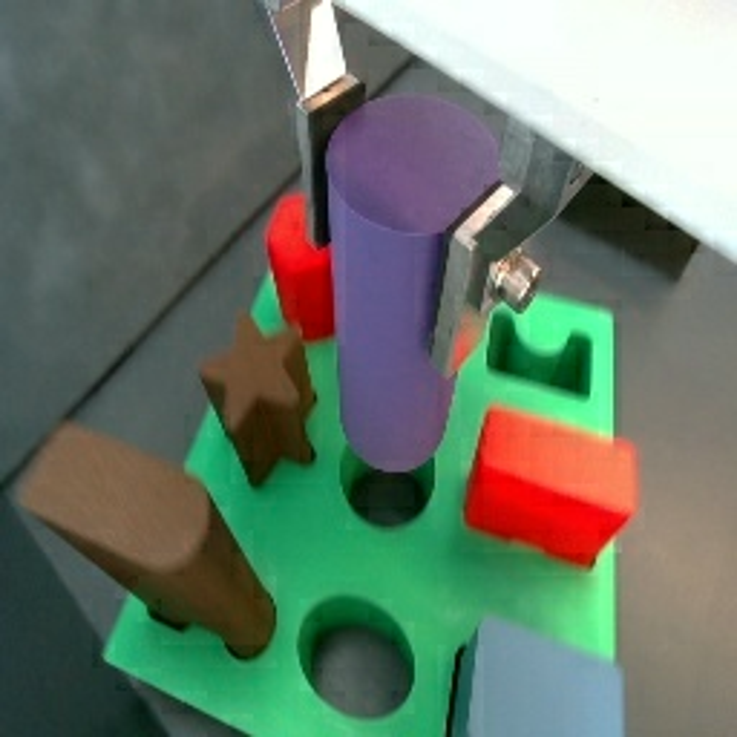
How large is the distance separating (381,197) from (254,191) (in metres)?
0.32

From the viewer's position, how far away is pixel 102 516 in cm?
13.7

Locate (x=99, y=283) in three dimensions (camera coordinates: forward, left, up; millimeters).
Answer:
(344, 200, 51)

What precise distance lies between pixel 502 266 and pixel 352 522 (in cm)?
14.9

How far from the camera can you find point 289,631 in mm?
215

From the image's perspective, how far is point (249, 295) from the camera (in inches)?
14.99

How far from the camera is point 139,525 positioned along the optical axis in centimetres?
13.5

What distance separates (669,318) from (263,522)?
324 millimetres

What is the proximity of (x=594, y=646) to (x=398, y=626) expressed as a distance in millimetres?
90

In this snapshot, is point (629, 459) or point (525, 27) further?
point (629, 459)

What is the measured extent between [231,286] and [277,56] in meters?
0.18

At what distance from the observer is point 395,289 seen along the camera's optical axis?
0.443 ft

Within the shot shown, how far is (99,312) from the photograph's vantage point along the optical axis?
344mm

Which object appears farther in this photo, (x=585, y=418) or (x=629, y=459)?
(x=585, y=418)

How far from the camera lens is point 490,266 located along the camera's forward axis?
0.384 feet

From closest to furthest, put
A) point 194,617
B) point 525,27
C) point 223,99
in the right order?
point 525,27 → point 194,617 → point 223,99

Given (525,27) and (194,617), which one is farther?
(194,617)

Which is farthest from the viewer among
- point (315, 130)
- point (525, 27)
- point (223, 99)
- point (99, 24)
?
point (223, 99)

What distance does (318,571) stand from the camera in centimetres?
22.7

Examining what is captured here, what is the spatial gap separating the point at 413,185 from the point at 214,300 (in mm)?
284

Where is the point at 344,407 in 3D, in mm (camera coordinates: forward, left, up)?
(198, 7, -12)

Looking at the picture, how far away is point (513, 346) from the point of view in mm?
295

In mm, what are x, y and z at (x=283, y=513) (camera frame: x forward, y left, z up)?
(241, 41, -57)
